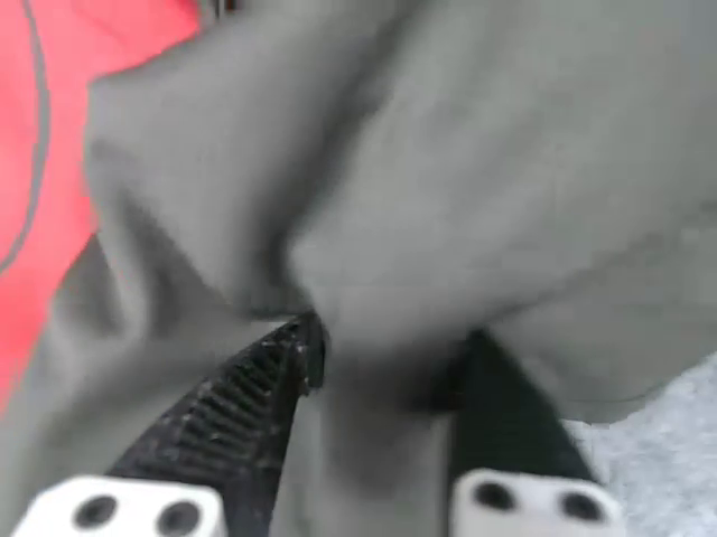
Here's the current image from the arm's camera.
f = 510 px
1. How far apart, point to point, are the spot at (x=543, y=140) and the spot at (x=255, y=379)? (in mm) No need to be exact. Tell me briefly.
Best guess: 79 millimeters.
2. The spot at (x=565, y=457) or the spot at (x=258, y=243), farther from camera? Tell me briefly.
The spot at (x=258, y=243), by depth.
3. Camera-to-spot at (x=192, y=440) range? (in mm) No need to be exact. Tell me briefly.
Depth: 90 millimeters.
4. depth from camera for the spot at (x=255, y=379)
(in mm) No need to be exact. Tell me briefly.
Approximately 107 millimeters.
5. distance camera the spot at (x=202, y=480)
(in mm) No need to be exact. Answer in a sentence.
The depth is 82 millimeters.
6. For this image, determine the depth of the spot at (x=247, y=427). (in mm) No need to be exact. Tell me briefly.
Close to 95 millimeters.
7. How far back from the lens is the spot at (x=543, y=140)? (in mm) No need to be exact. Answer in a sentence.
It's 109 millimeters away.
